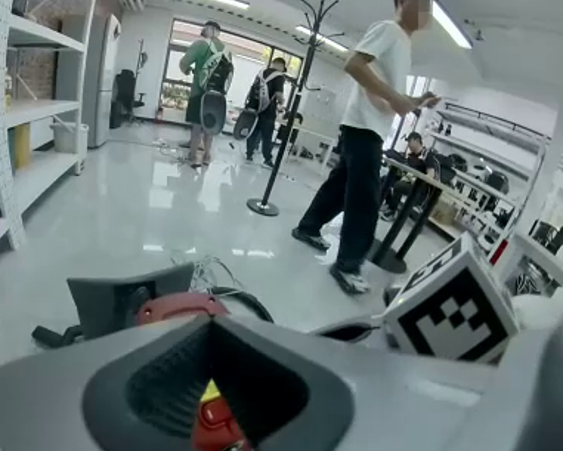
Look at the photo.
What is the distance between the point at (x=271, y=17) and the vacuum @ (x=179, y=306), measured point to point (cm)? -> Around 530.2 cm, point to point.
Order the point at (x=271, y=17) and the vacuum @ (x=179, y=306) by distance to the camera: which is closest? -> The vacuum @ (x=179, y=306), it seems.
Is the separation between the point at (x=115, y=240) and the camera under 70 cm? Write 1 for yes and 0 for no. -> 0
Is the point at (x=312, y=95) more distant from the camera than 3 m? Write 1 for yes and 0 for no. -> 1
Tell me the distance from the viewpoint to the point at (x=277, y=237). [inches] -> 61.4 in, roughly.
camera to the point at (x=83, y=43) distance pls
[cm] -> The camera is 81.6 cm from the point at (x=83, y=43).
